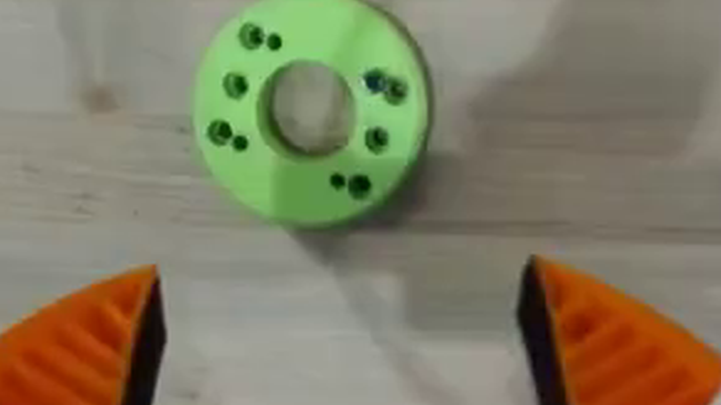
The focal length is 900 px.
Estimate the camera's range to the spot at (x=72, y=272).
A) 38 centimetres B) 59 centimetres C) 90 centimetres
A
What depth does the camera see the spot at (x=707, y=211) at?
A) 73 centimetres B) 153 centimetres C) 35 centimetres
C
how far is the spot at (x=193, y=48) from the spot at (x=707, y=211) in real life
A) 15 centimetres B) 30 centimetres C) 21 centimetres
C
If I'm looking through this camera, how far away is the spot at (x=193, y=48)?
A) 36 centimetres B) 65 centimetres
A
